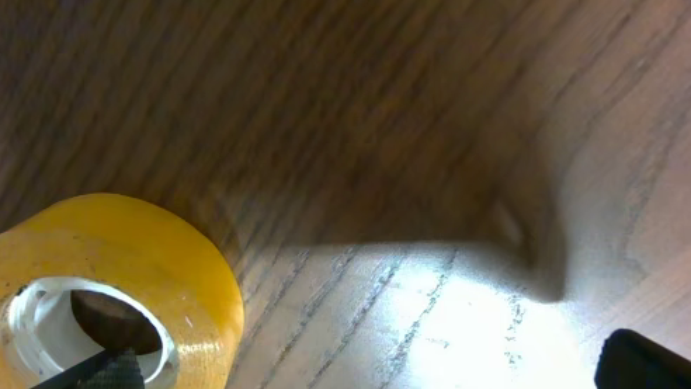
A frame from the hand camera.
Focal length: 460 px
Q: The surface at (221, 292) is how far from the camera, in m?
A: 0.10 meters
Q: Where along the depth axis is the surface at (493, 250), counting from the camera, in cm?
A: 10 centimeters
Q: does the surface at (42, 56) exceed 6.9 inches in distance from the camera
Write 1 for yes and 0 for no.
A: 0
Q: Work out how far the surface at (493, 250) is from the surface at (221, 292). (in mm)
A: 61 millimeters
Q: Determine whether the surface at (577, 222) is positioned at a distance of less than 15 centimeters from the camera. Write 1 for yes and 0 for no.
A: 1
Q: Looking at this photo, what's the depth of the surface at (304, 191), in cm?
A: 10 centimeters
